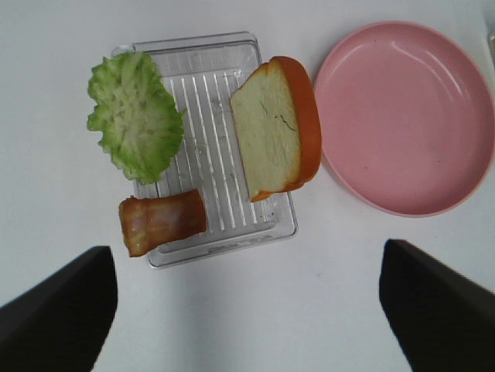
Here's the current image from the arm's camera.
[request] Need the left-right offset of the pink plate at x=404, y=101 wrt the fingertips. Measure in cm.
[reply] Right by 18.4 centimetres.
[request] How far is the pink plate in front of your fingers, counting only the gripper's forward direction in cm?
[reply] About 32.8 centimetres.
